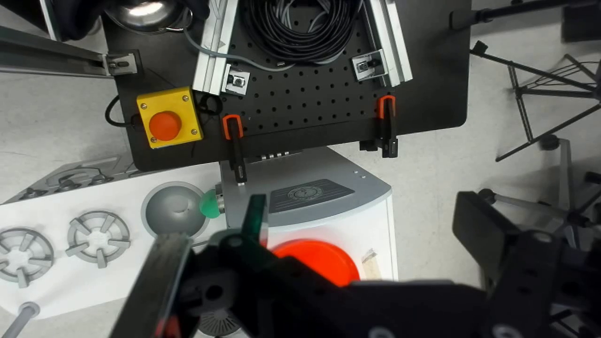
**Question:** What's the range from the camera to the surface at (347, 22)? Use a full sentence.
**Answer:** The surface at (347, 22) is at a depth of 20.5 in.

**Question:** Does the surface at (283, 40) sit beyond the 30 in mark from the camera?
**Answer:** No

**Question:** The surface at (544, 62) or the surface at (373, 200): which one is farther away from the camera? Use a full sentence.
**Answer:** Seen from the camera, of the surface at (544, 62) and the surface at (373, 200) the further one is the surface at (544, 62).

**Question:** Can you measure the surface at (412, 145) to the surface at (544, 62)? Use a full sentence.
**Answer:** The actual distance between the surface at (412, 145) and the surface at (544, 62) is close to 27.7 in.

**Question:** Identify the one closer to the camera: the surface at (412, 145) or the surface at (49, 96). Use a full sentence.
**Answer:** Measured from the camera, the closer of the surface at (412, 145) and the surface at (49, 96) is the surface at (49, 96).

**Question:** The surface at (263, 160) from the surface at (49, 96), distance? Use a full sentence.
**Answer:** The vector from the surface at (263, 160) to the surface at (49, 96) has a length of 31.2 in.

